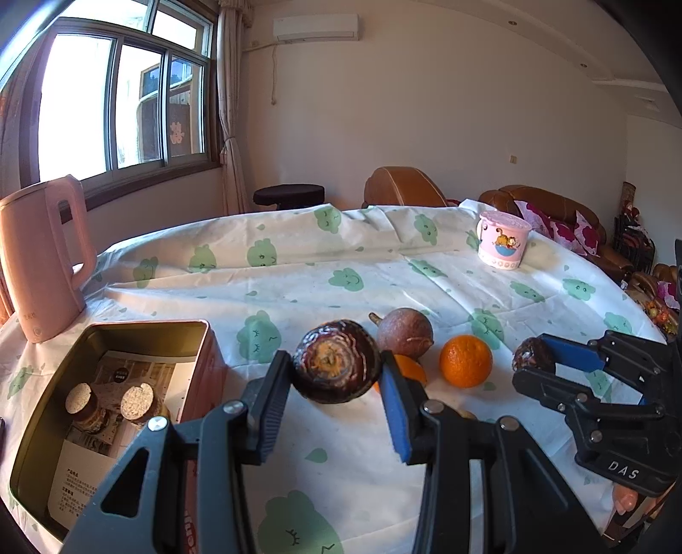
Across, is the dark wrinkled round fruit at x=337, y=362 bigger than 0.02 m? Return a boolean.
true
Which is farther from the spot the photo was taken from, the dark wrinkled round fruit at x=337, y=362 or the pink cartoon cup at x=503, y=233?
The pink cartoon cup is the more distant one.
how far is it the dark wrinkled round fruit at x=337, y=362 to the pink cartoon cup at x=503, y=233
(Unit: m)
0.397 m
